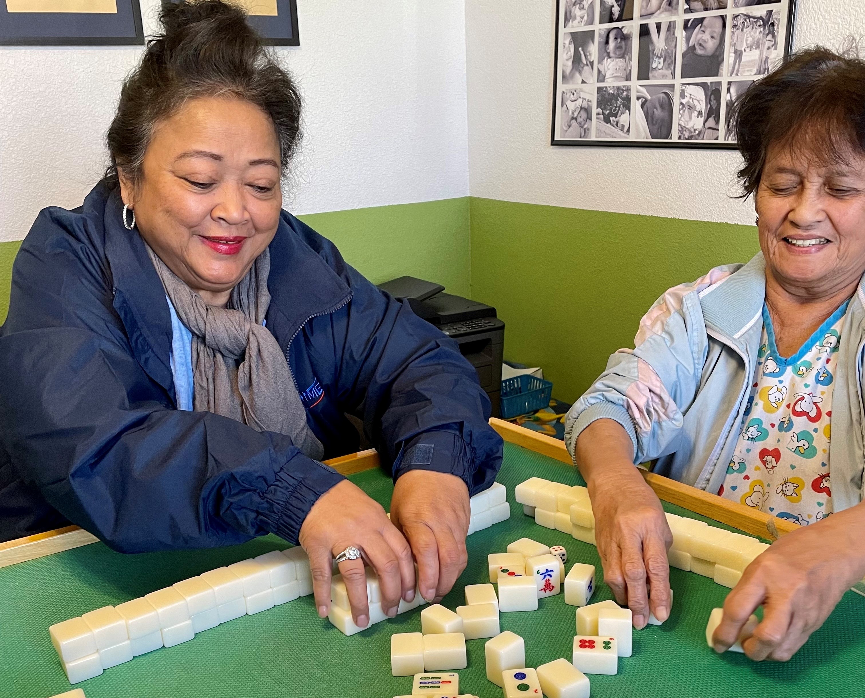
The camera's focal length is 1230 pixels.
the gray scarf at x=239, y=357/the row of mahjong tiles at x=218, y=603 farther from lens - The gray scarf
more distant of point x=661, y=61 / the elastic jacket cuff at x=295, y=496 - Point x=661, y=61
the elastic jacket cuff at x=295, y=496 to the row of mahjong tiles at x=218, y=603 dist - 0.4 ft
